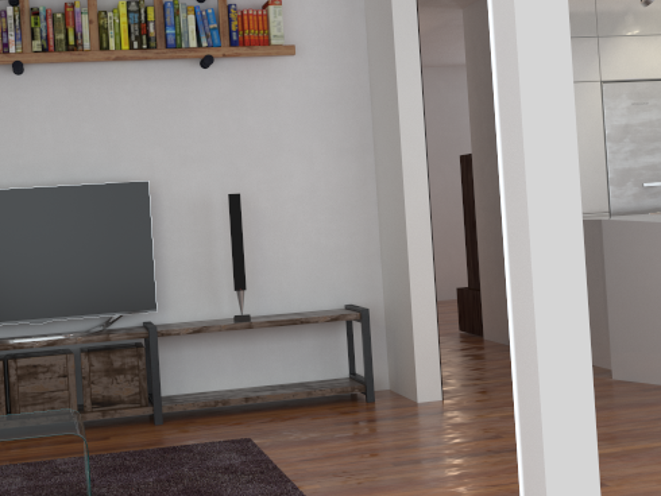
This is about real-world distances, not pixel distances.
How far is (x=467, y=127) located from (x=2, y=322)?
7.57 meters

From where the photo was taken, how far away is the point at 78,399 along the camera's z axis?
21.4 ft

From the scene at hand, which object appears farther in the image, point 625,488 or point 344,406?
point 344,406

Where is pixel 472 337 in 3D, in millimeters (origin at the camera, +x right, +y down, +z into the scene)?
(1093, 687, 9207)

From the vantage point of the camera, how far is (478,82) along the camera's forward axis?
346 inches

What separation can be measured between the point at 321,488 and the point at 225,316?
2237 mm

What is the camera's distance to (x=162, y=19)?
6.44 m

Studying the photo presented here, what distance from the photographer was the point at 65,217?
20.6ft

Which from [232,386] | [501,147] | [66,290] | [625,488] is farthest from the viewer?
[232,386]

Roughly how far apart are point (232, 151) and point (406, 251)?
1144 millimetres

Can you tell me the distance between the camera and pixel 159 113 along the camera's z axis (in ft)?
21.6

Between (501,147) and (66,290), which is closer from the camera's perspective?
(501,147)

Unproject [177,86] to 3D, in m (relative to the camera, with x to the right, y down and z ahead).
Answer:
(-0.85, -0.89, 6.61)

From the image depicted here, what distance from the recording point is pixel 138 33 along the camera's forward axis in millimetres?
6375

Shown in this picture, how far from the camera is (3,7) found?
6.38 m

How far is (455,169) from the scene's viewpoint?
1285 cm

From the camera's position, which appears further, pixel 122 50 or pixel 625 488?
pixel 122 50

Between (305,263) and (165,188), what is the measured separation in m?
0.90

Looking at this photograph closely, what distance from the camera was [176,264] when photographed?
6621mm

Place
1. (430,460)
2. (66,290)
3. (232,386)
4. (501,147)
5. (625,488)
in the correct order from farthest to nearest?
(232,386) > (66,290) > (430,460) > (625,488) > (501,147)

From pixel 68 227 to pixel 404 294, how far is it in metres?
1.82

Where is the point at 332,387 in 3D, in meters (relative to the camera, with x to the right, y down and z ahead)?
(0.01, 0.75, 6.52)

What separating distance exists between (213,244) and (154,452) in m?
1.56
